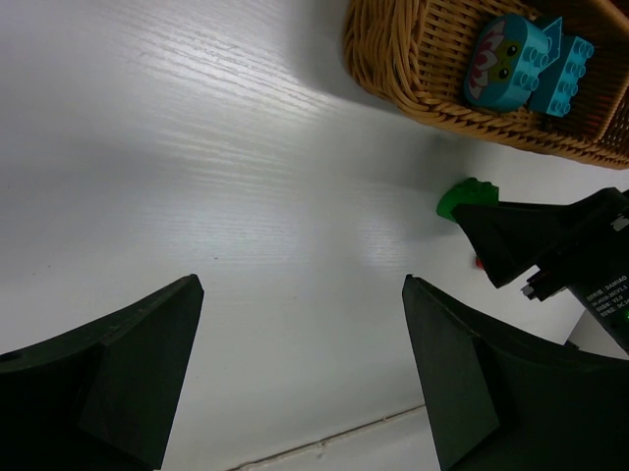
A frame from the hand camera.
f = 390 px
If the camera swivels sideways, in which direction, left or right, does the wicker tray at (409, 48) get centred before it is lost? Right
To put the wicker tray at (409, 48) dead centre, is aiming the camera a bit more to the right the correct fix? Yes
